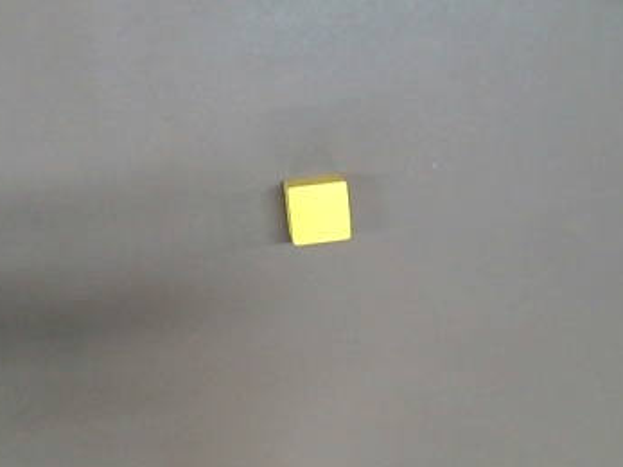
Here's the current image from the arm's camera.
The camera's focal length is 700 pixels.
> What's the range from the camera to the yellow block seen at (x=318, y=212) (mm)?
583 mm
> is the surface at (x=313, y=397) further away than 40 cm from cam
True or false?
true
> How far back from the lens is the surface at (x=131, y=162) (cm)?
60.3 cm
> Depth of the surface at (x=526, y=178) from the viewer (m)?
0.641 m
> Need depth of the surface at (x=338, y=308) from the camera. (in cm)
65.3 cm
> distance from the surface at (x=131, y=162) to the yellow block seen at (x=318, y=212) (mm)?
171 mm
